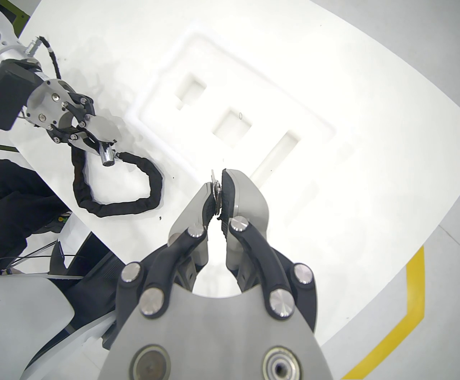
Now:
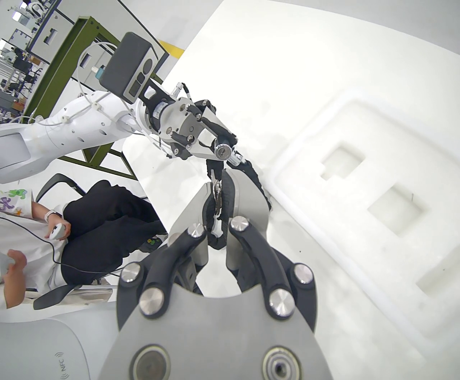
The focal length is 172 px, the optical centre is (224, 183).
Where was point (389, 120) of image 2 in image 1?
[223, 52]
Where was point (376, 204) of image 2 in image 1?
[216, 125]
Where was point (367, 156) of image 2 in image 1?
[208, 84]
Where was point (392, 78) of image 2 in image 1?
[236, 15]
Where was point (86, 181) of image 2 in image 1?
out of view
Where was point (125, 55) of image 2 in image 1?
out of view
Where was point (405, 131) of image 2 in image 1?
[234, 60]
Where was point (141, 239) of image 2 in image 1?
[39, 215]
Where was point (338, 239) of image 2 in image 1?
[191, 158]
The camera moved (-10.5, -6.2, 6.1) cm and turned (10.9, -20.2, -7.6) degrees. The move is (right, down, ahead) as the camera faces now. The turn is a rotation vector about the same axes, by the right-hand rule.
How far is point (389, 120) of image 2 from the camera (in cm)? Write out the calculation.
In image 1: (223, 52)
Lens distortion: too large to triangulate
Estimated depth ≈ 21.3 cm
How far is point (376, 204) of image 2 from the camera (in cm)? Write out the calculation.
In image 1: (216, 125)
Lens distortion: too large to triangulate
Estimated depth ≈ 21.2 cm
